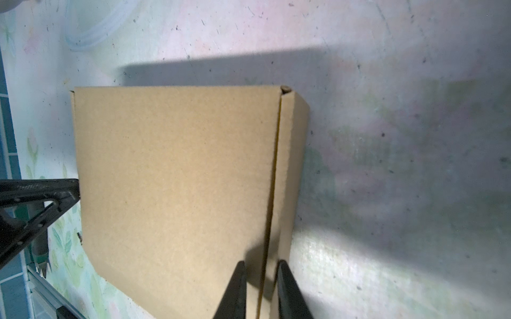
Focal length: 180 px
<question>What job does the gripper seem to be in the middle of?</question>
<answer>Handling a cardboard box, maybe opening or closing it</answer>
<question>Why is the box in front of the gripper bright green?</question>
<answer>It isn't green; it's plain brown.</answer>
<question>From the wrist camera, does the box at (180, 180) show up left or right of the gripper?</question>
<answer>left</answer>
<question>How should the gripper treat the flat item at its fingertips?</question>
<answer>Grip it gently near the edge so the cardboard doesn't get crushed or bent.</answer>
